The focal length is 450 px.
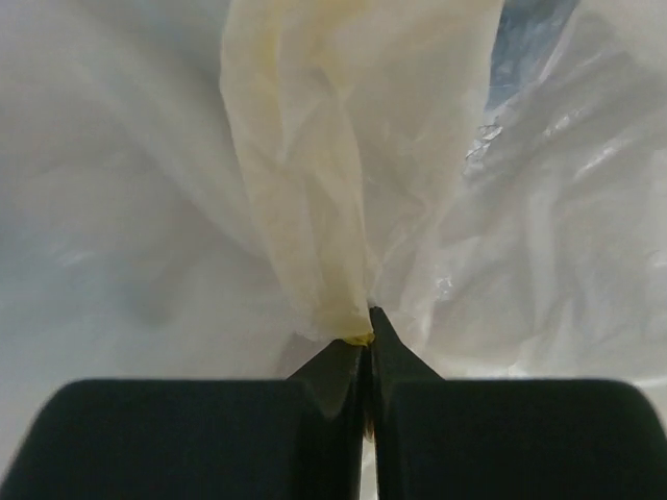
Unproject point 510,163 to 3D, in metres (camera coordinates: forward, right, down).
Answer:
(0.201, 0.082, -0.040)

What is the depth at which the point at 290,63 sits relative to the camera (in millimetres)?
188

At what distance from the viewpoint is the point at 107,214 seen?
25.0 centimetres

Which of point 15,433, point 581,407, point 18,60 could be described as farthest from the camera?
point 15,433

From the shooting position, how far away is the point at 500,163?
0.202 metres

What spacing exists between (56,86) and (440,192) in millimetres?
196

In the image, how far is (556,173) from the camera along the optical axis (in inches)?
7.85

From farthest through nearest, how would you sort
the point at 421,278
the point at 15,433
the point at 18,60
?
the point at 15,433 > the point at 18,60 > the point at 421,278

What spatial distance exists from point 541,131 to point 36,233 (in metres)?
0.262

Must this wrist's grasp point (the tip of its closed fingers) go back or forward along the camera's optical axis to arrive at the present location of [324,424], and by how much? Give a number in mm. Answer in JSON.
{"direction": "back", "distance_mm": 104}

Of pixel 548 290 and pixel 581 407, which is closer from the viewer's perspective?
pixel 581 407

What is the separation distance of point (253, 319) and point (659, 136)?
21.7cm

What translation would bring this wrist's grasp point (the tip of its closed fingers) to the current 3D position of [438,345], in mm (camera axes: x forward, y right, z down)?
(60, 38, 25)

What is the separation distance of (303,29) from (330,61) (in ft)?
0.053

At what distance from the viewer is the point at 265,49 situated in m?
0.196

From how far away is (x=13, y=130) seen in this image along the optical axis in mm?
237

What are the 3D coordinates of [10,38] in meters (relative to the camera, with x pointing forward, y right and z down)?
(0.230, -0.153, -0.102)

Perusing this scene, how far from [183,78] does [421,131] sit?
11.5cm

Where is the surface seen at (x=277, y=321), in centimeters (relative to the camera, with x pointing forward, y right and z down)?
(23.9, -2.9, 3.8)

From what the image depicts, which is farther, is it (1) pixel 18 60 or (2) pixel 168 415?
(1) pixel 18 60

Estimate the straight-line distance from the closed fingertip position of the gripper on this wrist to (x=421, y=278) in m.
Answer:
0.066

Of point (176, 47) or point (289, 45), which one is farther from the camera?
point (176, 47)

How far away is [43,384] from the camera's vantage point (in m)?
0.275

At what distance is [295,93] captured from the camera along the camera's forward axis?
7.50 inches

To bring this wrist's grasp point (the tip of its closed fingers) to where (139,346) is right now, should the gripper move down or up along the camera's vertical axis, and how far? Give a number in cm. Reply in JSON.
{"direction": "down", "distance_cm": 3.4}

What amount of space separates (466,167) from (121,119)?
0.170 m

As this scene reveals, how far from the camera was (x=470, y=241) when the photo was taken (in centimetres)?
20.6
